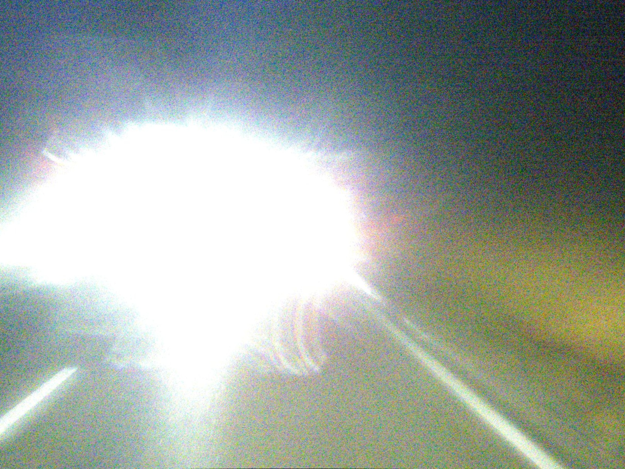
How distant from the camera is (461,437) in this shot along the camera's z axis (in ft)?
29.6

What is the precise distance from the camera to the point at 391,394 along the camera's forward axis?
1122 cm

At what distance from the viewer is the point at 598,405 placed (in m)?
9.60

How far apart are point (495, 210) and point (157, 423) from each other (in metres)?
24.9

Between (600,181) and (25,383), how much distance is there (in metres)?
17.6

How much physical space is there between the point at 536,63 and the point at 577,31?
1.80m

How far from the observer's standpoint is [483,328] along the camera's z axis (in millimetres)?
14878

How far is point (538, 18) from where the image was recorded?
37990 mm

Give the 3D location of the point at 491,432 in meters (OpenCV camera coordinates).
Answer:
(1.21, 1.34, 9.10)

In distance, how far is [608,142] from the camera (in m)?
28.1

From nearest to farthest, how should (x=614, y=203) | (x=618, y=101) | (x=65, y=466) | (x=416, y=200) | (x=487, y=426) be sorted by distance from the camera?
(x=65, y=466) < (x=487, y=426) < (x=614, y=203) < (x=618, y=101) < (x=416, y=200)

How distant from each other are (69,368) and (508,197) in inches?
951

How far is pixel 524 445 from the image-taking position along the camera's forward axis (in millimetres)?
8929

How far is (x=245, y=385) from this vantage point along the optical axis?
37.6 ft

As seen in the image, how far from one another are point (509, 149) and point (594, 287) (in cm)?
2125

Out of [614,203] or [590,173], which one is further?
[590,173]

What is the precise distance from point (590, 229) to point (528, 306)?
3.92 meters

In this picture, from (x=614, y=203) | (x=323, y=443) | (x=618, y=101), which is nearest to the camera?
(x=323, y=443)

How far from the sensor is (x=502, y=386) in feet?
38.3

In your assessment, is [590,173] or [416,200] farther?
[416,200]

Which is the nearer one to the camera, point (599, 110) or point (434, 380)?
point (434, 380)

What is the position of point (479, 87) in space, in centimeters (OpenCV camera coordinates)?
(610, -533, 4891)

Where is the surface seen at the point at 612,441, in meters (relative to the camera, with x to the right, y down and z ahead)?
(1.82, 1.25, 8.18)
